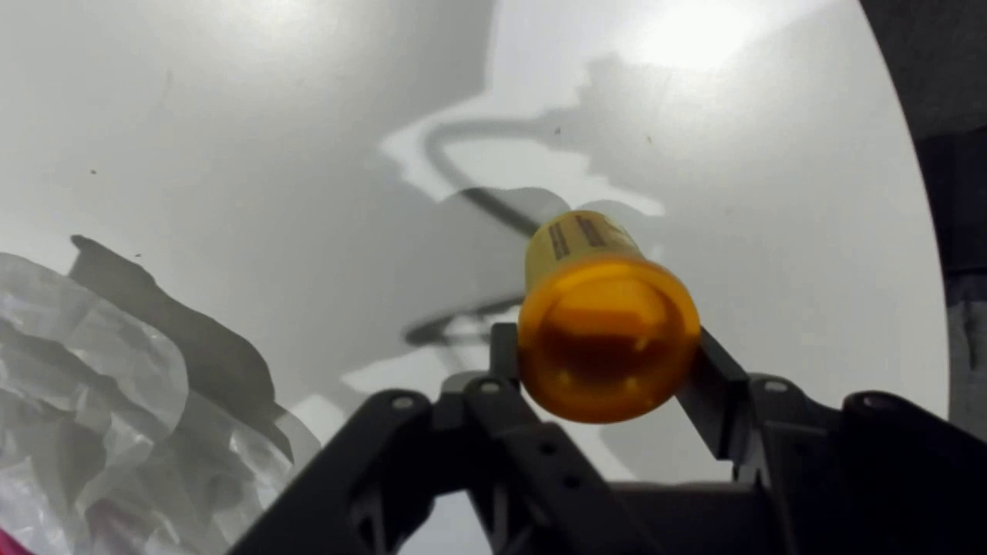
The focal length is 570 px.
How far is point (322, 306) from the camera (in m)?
0.245
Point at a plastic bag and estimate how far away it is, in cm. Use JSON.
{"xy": [142, 475], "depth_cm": 20.5}
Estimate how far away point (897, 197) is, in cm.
22.9
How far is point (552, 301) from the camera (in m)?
0.150
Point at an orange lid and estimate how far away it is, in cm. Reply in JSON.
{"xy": [608, 321], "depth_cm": 15.6}
